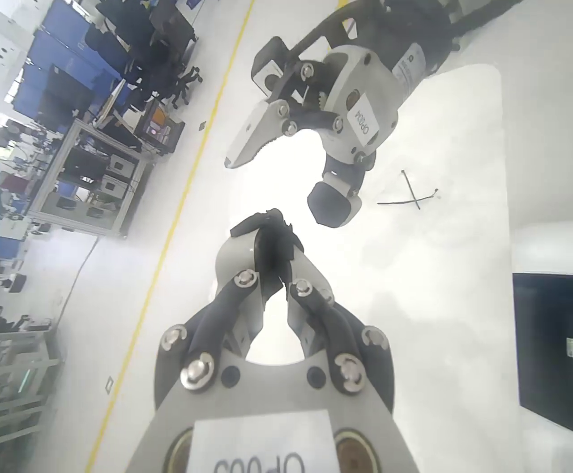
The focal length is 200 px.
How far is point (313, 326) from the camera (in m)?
0.080
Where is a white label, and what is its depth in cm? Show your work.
Location: (293, 442)
Edges: (192, 441), (333, 441)
Size in the image = 333 − 192 = 141 px
Real size ≈ 3.4 cm
Depth = focal length × real size ÷ size in the image = 200 × 3.4 ÷ 141 = 4.8 cm
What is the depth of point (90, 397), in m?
2.055
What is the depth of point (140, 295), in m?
2.156
